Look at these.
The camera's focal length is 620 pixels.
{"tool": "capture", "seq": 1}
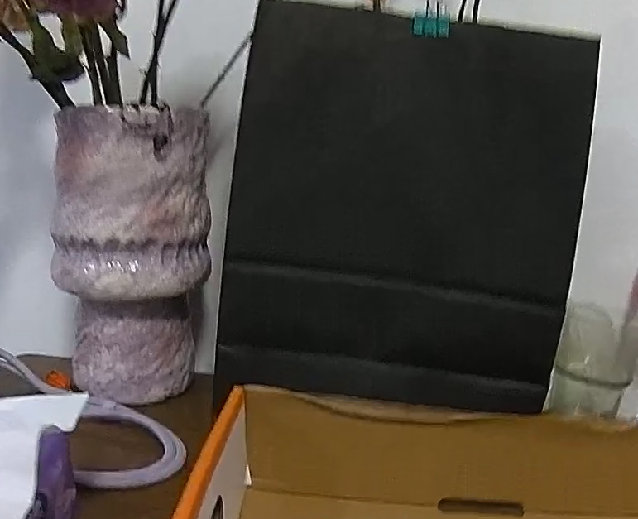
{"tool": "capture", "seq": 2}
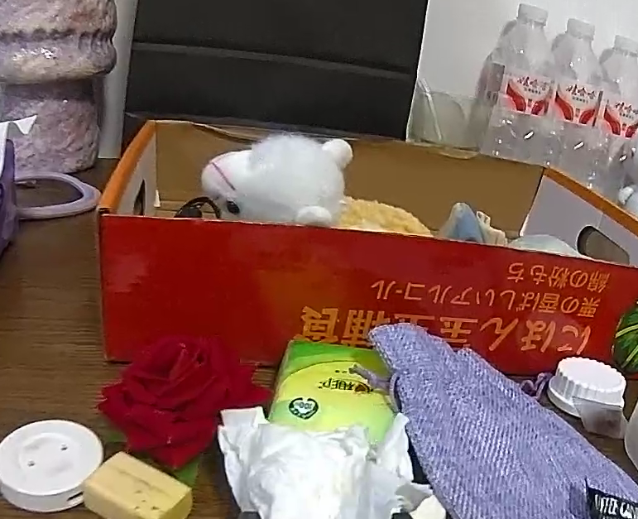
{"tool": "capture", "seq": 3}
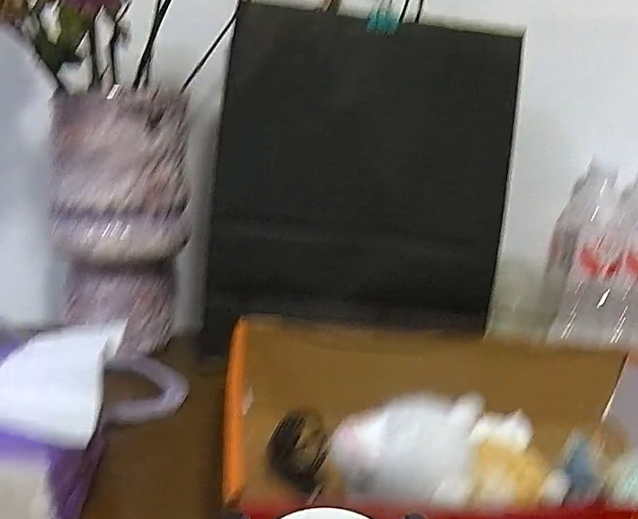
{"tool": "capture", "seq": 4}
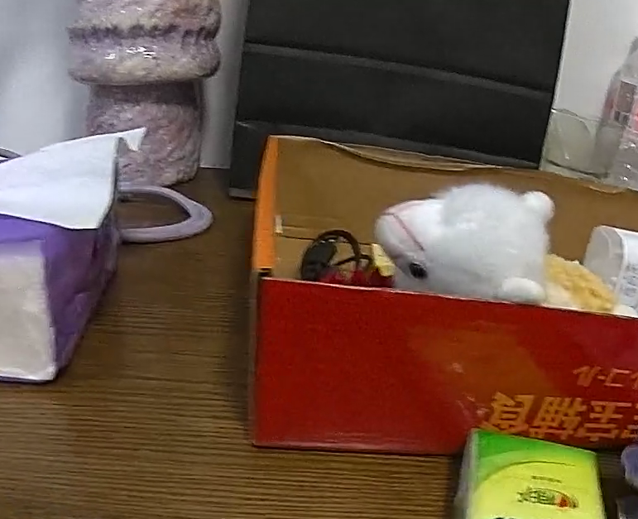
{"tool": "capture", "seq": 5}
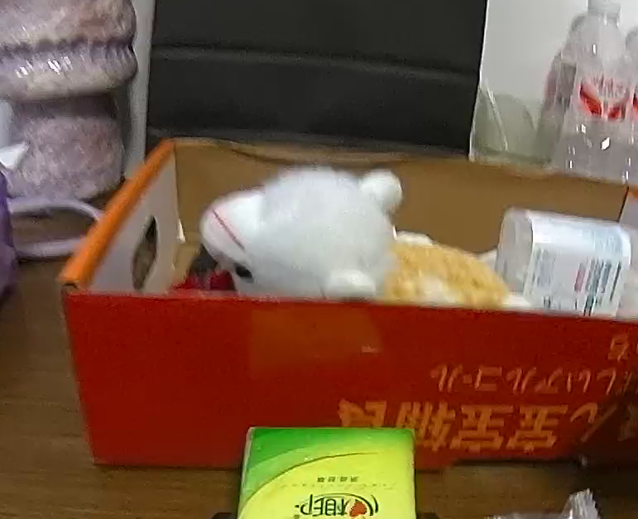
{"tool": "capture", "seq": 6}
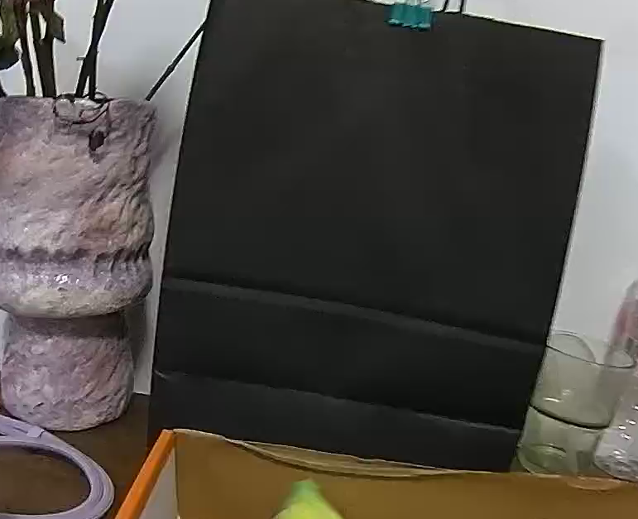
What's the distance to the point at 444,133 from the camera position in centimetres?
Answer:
37.9
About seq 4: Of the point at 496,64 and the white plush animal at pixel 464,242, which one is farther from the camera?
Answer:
point at 496,64
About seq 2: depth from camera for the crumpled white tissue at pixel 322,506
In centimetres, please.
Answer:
13.8
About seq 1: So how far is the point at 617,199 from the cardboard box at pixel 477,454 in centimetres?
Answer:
30.2
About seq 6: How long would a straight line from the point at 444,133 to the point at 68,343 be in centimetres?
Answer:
29.4
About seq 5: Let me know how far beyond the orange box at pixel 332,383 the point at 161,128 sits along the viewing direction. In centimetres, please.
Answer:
28.1
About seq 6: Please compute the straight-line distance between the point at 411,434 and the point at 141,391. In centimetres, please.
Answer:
24.0
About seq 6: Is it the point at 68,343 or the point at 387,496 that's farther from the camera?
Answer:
point at 68,343
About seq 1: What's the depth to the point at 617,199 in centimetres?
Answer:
53.1
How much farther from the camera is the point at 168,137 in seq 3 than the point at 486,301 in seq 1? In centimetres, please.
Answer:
8.1
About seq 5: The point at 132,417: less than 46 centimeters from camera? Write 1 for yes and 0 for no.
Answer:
1
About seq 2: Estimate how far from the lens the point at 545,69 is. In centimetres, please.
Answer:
63.1
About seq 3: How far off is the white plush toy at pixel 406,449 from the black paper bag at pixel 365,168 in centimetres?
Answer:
33.0
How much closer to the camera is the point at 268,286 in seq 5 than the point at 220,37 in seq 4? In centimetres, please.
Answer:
36.9
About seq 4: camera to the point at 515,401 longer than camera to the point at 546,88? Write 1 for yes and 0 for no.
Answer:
0
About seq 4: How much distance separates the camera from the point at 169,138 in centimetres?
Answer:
51.6
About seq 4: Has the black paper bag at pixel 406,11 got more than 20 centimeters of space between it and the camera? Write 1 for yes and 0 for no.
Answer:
1
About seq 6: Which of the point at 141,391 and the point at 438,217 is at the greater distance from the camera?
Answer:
point at 141,391
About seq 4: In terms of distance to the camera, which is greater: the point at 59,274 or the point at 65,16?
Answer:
point at 65,16
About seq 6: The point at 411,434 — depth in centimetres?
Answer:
40.2
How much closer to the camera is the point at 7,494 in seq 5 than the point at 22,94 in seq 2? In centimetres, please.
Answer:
32.7
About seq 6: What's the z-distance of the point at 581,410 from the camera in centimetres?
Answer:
45.2
